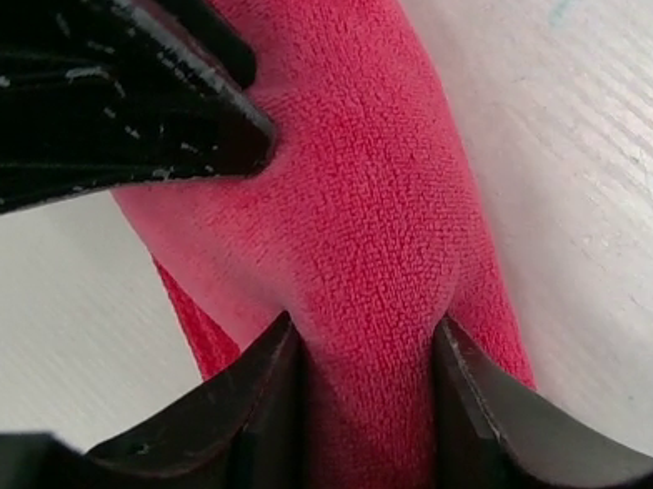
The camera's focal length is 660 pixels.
Checking pixel 632,34 against pixel 522,451, the one with less depth is pixel 522,451.
Between pixel 85,356 and pixel 353,117, the nearer to the camera turns out to be pixel 353,117.
The distance separating pixel 353,117 and pixel 490,122 is roughly 0.057 m.
Seen from the camera, pixel 437,218 lies at a depth of 0.132 m.
Pixel 85,356 and pixel 522,451 are 0.178 m apart.
Of pixel 490,122 and pixel 190,429, the one sitting further away is pixel 490,122.
